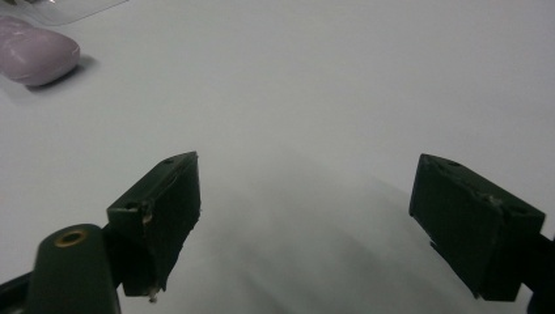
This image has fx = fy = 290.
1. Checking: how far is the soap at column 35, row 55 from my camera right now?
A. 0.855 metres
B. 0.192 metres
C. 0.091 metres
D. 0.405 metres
B
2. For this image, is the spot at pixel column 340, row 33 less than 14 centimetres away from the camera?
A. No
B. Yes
A
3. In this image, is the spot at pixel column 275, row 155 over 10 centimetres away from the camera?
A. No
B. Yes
B
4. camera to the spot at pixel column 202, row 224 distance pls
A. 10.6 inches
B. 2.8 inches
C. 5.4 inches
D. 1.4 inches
C
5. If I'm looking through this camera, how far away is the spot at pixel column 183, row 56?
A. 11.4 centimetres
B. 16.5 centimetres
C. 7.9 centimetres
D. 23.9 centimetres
D
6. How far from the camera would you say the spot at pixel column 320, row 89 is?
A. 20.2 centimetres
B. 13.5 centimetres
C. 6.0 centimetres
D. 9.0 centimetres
A
